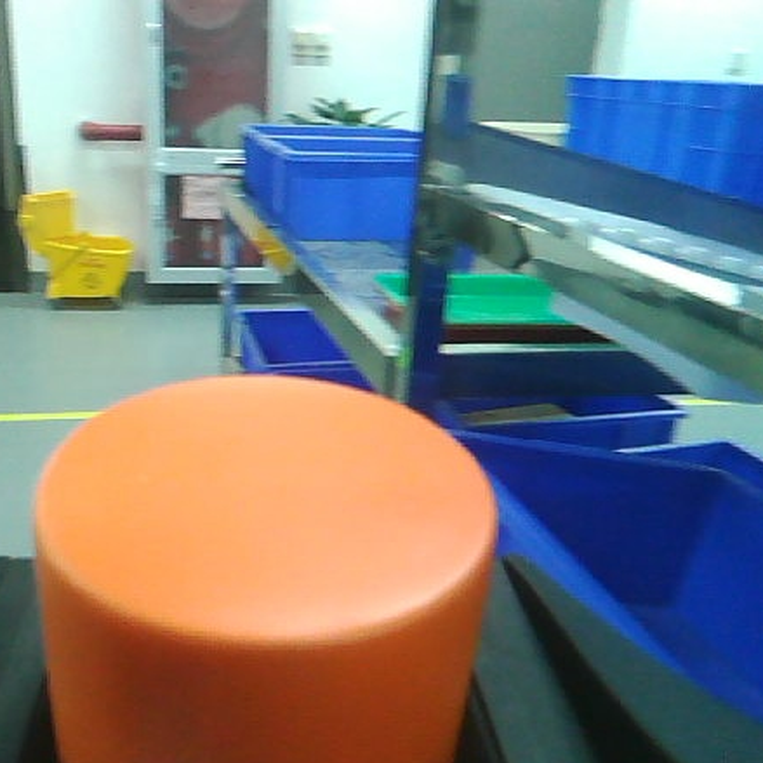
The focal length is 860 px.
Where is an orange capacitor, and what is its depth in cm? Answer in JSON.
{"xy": [263, 593], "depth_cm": 7.7}
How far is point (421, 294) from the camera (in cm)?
93.4
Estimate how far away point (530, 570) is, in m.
0.12
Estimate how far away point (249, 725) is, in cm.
7.8
